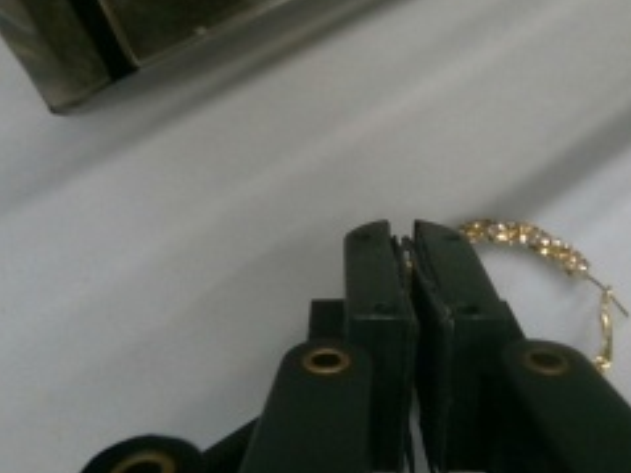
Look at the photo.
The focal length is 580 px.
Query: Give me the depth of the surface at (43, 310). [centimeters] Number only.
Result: 12.1
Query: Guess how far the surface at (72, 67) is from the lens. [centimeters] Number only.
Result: 13.1
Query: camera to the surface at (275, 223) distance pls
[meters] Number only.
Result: 0.128
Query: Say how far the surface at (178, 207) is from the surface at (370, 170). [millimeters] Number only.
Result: 45
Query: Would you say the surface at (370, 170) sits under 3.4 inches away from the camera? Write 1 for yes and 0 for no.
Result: 0
